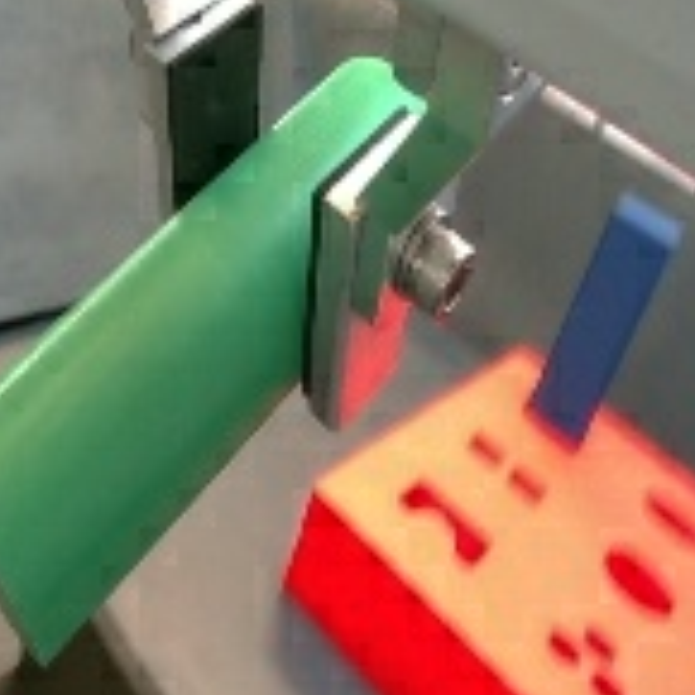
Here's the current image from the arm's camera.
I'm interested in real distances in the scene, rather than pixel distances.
Q: Pixel column 40, row 405 from pixel column 333, row 16, distance?
A: 605 mm
Q: Which object, pixel column 40, row 405 or pixel column 333, row 16, has more distance to the camera?
A: pixel column 333, row 16
Q: Pixel column 170, row 98 is how far from pixel column 366, row 184?
A: 37 mm
Q: So how far away from us is pixel column 381, row 270 in this picture?
A: 115 mm
